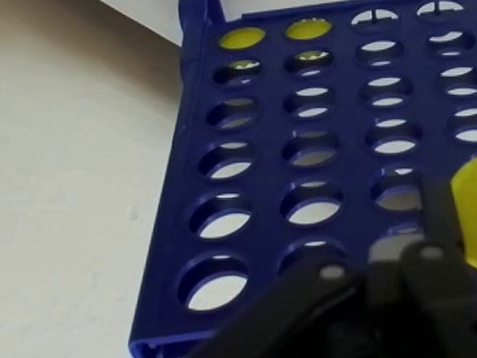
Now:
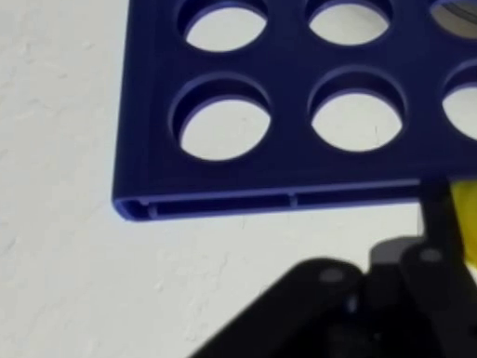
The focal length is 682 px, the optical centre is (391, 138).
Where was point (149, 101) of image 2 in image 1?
[161, 274]
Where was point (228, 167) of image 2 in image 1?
[216, 314]
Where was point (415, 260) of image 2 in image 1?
on the gripper
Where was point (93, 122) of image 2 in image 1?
hidden
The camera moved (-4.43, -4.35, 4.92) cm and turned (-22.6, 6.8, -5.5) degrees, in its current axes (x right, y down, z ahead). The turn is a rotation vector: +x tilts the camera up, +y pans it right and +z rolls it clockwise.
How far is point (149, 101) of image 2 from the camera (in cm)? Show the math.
In image 1: (161, 274)
Lens distortion: small
Corrected for the turn = (161, 274) rotated by (22.6, -6.8, 5.5) degrees = (65, -27)
Parallax in y = -27 - 101 = -128 px
Pixels from centre = -27 - 138 = -165 px
Depth = (focal length * move down - pixels from centre * move ahead) / parallax = (682 * (-4.35) - (-165) * 4.92) / (-128) = (-2966.7 - (-811.8)) / (-128) = -2154.9 / (-128) = 16.8 cm
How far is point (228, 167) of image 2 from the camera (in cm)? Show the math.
In image 1: (216, 314)
Lens distortion: small
Corrected for the turn = (216, 314) rotated by (22.6, -6.8, 5.5) degrees = (126, 20)
Parallax in y = 20 - 167 = -147 px
Pixels from centre = 20 - 138 = -118 px
Depth = (focal length * move down - pixels from centre * move ahead) / parallax = (682 * (-4.35) - (-118) * 4.92) / (-147) = (-2966.7 - (-580.56)) / (-147) = -2386.14 / (-147) = 16.2 cm
